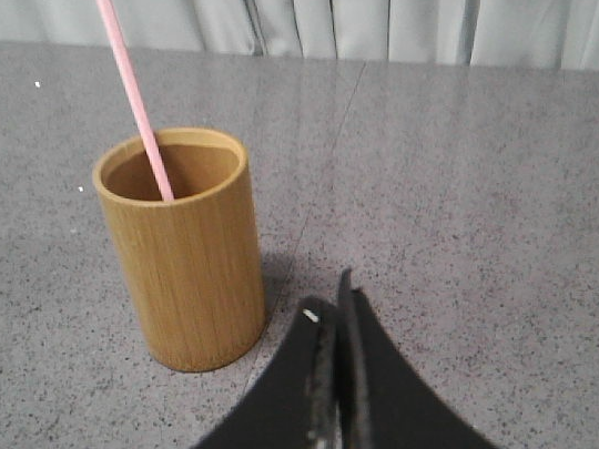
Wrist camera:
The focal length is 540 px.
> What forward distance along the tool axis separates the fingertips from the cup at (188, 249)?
0.159 m more.
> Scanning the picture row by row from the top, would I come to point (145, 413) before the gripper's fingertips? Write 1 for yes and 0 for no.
0.
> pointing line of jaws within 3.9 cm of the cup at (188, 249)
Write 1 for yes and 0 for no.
0
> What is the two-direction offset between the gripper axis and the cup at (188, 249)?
Shift 0.075 m to the left and 0.060 m down.
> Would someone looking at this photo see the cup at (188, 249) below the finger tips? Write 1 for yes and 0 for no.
0.
